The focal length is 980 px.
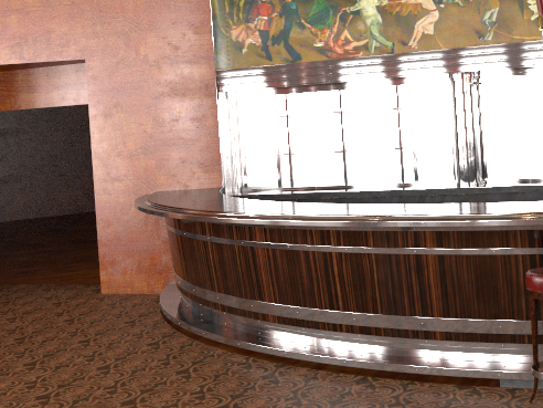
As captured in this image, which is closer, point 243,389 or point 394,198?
point 243,389

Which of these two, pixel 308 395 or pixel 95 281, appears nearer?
pixel 308 395

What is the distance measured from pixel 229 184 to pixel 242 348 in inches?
108

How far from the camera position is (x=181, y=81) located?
9779 mm

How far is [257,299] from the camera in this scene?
7.22m

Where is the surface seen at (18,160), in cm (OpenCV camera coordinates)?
(-538, -91, 2052)

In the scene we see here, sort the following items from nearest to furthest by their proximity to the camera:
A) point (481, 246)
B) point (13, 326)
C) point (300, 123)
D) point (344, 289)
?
point (481, 246) < point (344, 289) < point (13, 326) < point (300, 123)

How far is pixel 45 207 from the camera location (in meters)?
20.9

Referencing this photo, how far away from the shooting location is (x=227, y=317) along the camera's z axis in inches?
303

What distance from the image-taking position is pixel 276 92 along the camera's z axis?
9.80 meters

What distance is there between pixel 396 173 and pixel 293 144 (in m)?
1.09

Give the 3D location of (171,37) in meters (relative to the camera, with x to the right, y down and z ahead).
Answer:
(-1.01, -1.68, 9.74)

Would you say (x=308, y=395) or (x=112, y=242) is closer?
(x=308, y=395)

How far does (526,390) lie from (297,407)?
1.35m

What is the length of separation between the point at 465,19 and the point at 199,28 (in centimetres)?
263

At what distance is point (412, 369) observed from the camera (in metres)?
6.25

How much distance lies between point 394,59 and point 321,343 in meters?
3.30

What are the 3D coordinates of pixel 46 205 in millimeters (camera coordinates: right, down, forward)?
(-4848, 26, 20946)

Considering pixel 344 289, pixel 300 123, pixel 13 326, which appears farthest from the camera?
pixel 300 123

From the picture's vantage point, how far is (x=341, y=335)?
6746 millimetres

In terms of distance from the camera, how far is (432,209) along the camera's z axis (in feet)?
20.8

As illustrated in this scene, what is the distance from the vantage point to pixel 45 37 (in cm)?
999

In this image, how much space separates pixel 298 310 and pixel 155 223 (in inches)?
132
